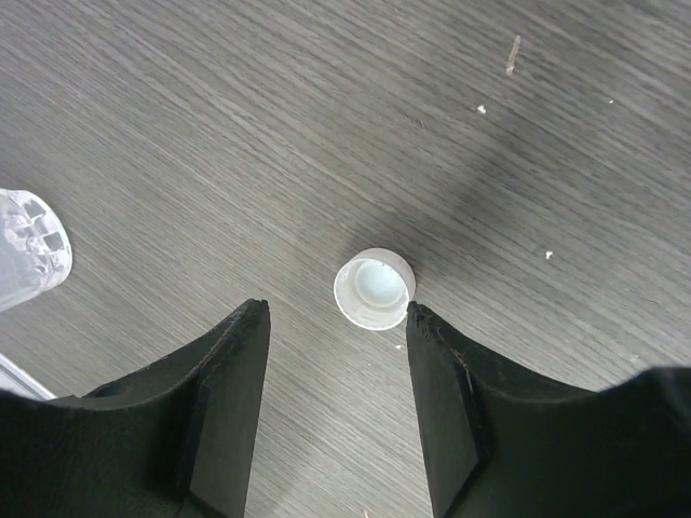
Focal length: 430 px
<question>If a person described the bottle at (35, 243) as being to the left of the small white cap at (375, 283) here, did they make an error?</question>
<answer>no</answer>
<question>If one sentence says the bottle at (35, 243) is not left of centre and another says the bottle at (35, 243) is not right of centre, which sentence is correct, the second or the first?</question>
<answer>the second</answer>
